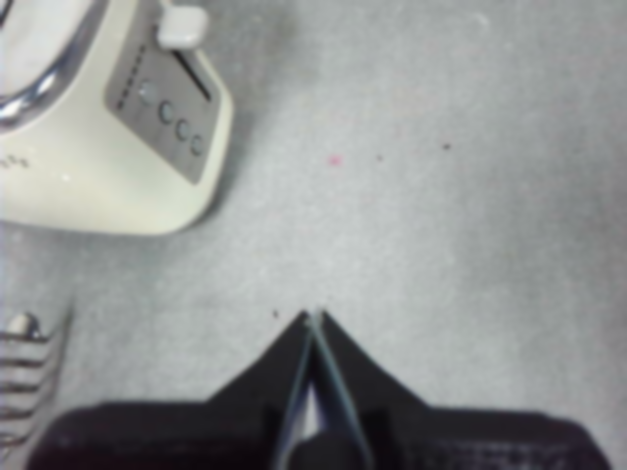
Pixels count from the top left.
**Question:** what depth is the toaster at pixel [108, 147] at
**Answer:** Approx. 24.7 centimetres.

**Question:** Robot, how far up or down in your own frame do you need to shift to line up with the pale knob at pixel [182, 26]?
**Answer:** 9.1 centimetres up.

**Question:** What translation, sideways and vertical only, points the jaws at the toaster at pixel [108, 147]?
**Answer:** 11.8 centimetres left / 2.8 centimetres up.

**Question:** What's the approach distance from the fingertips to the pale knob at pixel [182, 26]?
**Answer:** Approx. 16.7 centimetres.

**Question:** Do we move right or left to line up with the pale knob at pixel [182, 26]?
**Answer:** Left.

